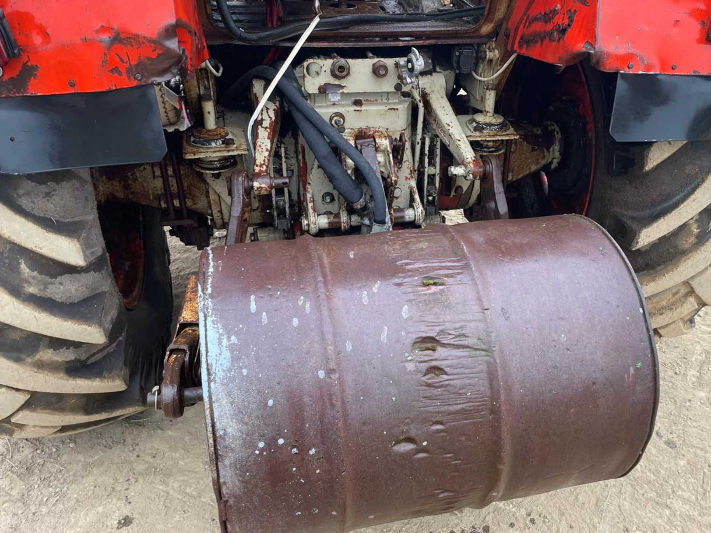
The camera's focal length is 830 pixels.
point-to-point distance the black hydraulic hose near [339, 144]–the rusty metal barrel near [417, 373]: 71 cm.
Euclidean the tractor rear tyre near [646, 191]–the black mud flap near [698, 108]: 27 cm.
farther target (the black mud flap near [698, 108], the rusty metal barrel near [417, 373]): The black mud flap.
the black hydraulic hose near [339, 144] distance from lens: 201 cm.
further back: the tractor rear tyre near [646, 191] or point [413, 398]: The tractor rear tyre near [646, 191].
